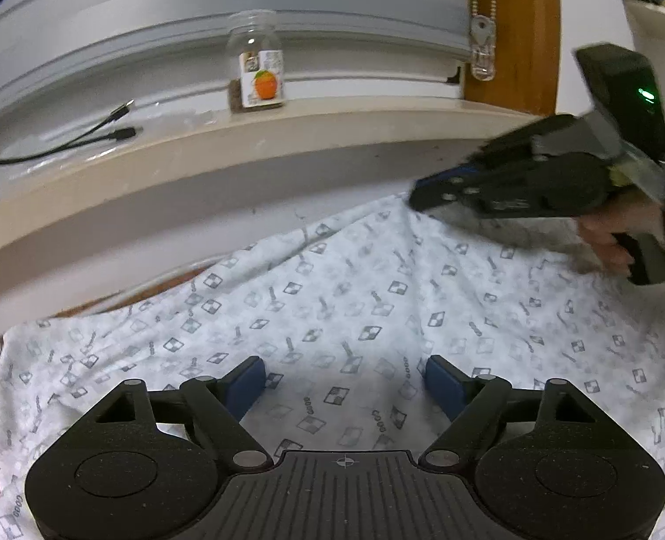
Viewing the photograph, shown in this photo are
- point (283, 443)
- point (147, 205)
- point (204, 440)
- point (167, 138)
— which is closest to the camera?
point (204, 440)

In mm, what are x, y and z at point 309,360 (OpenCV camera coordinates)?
(-12, 45, 162)

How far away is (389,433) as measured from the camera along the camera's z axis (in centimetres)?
12.3

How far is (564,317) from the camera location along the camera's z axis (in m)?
0.170

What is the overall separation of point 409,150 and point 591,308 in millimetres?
211

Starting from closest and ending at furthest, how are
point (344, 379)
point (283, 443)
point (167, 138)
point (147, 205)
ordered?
point (283, 443) → point (344, 379) → point (167, 138) → point (147, 205)

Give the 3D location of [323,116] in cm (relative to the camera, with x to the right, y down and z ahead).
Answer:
(-0.7, -10.0, 20.1)

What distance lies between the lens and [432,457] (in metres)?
0.059

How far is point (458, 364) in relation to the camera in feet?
0.497

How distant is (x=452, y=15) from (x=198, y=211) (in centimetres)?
36.7

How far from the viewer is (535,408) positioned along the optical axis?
7.8 centimetres

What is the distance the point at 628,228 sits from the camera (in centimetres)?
14.5

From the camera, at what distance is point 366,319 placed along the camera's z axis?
0.184 meters

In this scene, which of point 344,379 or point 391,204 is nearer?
point 344,379

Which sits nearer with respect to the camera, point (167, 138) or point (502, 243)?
point (167, 138)

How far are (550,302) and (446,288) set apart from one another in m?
0.073

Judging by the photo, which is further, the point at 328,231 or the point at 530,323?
the point at 328,231

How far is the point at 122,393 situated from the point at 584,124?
273 millimetres

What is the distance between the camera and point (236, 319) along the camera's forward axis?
0.193m

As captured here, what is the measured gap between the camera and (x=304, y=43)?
26.9 cm

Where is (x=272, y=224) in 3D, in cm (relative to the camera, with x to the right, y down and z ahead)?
(-5.0, -3.8, 27.1)

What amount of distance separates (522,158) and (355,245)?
143 mm

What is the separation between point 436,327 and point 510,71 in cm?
35.2
